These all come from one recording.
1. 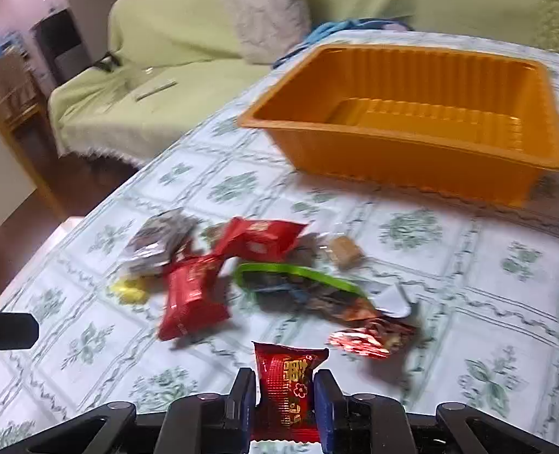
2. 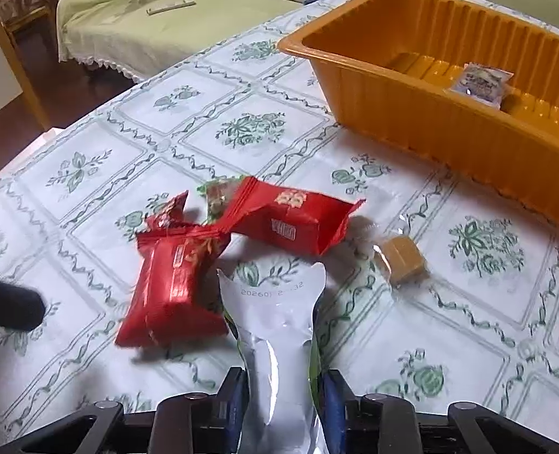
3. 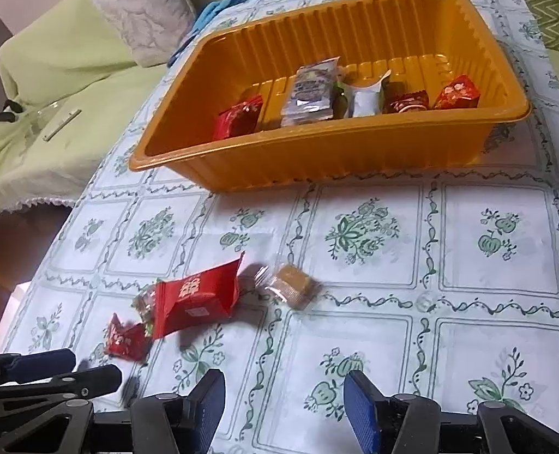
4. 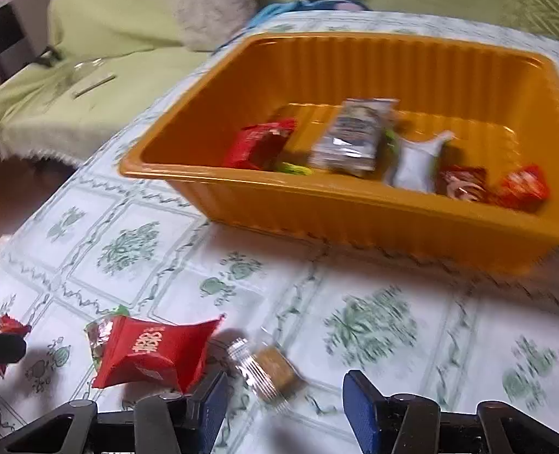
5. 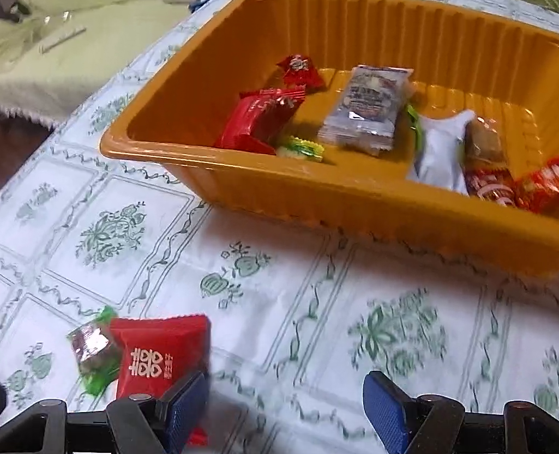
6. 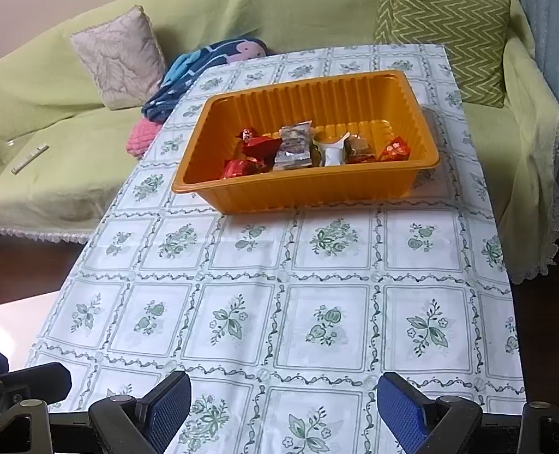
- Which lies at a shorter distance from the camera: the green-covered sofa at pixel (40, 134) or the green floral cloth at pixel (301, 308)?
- The green floral cloth
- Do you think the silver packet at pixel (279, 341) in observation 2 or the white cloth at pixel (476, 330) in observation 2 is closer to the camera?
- The silver packet
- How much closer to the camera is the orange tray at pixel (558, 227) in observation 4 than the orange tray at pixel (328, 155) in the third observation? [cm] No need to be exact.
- 12 cm
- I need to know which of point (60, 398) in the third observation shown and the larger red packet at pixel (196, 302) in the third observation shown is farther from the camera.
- The larger red packet at pixel (196, 302) in the third observation shown
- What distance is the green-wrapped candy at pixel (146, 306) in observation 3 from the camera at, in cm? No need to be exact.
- 27 cm
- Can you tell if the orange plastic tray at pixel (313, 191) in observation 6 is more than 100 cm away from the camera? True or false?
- False
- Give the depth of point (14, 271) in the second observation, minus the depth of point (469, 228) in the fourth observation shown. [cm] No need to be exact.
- 4 cm
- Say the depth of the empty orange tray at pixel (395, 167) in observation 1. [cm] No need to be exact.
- 33 cm
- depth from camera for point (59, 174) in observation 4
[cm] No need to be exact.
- 198 cm
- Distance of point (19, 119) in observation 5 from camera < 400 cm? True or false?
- True
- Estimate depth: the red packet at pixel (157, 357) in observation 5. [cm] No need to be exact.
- 16 cm
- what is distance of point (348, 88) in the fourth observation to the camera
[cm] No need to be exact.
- 35 cm
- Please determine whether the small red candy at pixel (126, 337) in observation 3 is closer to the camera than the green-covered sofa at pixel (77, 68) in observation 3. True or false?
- True
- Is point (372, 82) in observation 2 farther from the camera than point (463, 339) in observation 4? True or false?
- True
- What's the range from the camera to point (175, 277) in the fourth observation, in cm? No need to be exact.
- 25 cm
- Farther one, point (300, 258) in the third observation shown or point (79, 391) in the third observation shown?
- Point (300, 258) in the third observation shown
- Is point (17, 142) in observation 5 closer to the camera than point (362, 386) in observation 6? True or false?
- False
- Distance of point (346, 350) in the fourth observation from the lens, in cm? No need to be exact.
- 20 cm
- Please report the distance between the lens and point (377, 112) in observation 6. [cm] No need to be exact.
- 53 cm
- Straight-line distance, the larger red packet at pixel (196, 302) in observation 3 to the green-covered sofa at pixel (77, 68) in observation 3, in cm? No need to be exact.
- 201 cm
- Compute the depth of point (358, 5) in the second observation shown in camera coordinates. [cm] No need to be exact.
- 29 cm
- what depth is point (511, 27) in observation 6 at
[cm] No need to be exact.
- 109 cm
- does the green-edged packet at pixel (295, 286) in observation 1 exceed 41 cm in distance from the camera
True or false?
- False
